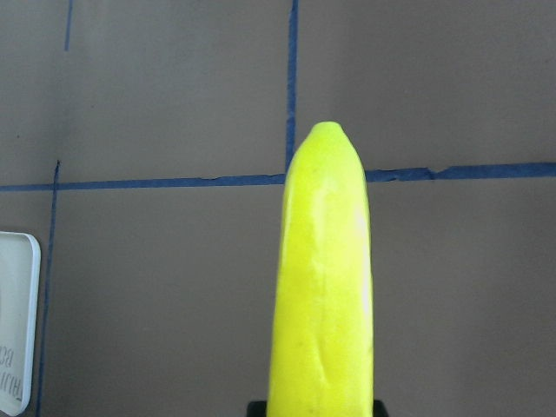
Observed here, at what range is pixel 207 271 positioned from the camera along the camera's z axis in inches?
16.55

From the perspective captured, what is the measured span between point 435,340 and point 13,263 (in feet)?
2.071

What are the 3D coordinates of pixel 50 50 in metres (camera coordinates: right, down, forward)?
(-0.357, -0.245, 0.626)

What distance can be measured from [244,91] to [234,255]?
16.8 cm

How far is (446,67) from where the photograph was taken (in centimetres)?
30.9

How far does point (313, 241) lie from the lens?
0.126m

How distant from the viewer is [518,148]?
0.279 m

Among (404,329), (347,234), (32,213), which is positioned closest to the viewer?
(347,234)

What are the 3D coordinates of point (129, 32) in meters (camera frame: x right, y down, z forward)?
(-0.194, -0.227, 0.521)

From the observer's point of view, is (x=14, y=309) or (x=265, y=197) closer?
(x=265, y=197)

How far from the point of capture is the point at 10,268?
2.087 ft

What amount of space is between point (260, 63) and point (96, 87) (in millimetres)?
275

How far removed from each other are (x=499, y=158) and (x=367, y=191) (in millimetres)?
98

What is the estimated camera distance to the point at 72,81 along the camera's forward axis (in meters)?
0.586

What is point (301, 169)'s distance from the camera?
5.64 inches

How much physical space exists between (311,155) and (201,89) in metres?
0.334

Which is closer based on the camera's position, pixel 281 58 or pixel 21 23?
pixel 281 58

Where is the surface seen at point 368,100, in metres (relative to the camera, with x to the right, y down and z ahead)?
(0.076, -0.091, 0.340)

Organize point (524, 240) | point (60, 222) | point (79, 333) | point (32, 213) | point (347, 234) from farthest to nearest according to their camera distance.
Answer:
point (32, 213) > point (60, 222) > point (79, 333) > point (524, 240) > point (347, 234)

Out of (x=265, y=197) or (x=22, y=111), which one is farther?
(x=22, y=111)

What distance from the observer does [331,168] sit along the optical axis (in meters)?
0.139

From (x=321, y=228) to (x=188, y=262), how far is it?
0.331m

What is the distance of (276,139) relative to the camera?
387mm
